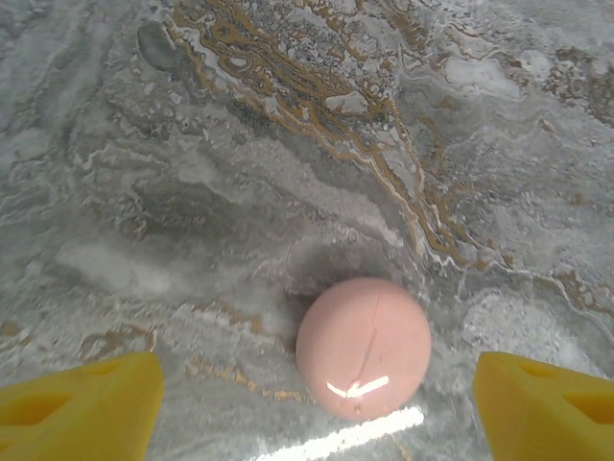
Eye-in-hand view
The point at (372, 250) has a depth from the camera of 0.148 m.
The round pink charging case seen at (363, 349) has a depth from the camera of 0.122 m.
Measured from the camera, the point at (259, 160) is 0.133 m away.
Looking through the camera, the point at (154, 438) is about 0.127 m away.
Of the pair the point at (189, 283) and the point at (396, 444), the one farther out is the point at (396, 444).
